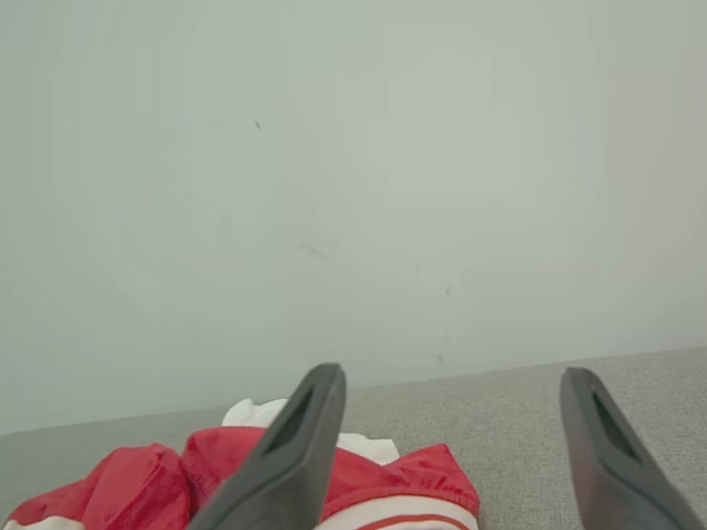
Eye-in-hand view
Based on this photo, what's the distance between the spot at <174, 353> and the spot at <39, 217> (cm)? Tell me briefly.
Approximately 24.6 centimetres.

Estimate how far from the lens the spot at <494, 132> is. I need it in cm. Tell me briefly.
Around 64.4 centimetres.

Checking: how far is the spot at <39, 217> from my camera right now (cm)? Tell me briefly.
That's 84.0 centimetres.

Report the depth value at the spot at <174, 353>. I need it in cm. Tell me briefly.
83.0 centimetres from the camera.

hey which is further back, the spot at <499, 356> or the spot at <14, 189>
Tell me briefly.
My answer is the spot at <14, 189>.

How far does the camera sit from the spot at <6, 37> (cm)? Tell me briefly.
I'd estimate 78.7 centimetres.

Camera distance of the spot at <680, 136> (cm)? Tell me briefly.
About 58.5 centimetres.

